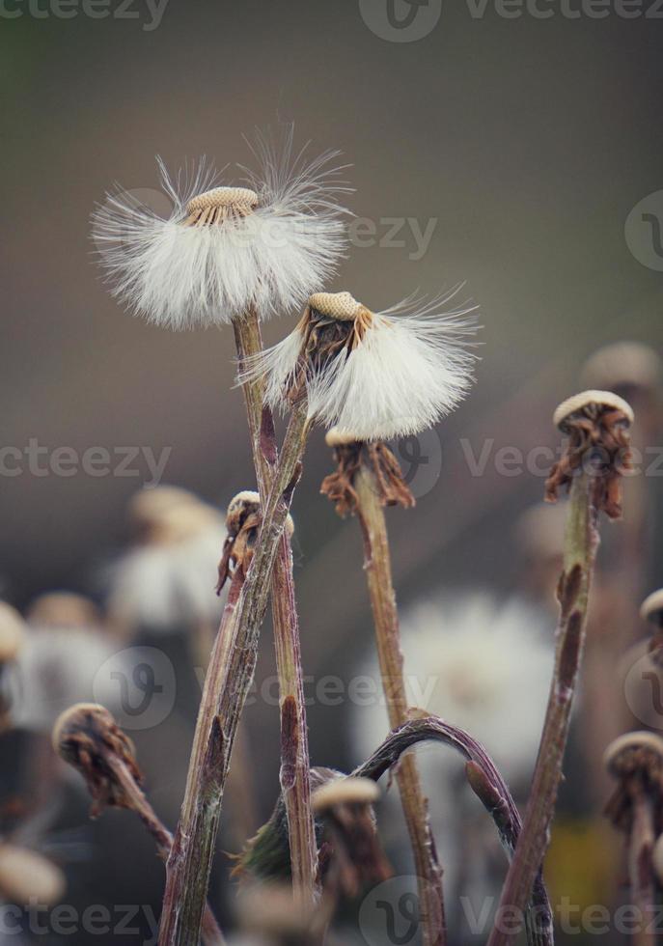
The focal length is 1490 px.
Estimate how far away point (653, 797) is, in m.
0.22
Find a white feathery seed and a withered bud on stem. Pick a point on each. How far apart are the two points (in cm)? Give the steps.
White feathery seed: at (228, 246), depth ≈ 19.8 cm
Withered bud on stem: at (114, 778), depth ≈ 21.4 cm
Gap in the image plane ≈ 7.6 cm
Depth gap = 21.4 − 19.8 = 1.6 cm
Total distance = √(gap in the image plane² + depth gap²) = √(7.6² + 1.6²) = 7.8 cm
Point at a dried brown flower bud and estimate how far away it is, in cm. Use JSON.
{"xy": [593, 446], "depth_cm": 18.5}
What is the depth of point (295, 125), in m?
0.24
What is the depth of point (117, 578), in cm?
24.3
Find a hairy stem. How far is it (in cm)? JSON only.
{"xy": [282, 633], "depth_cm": 19.7}
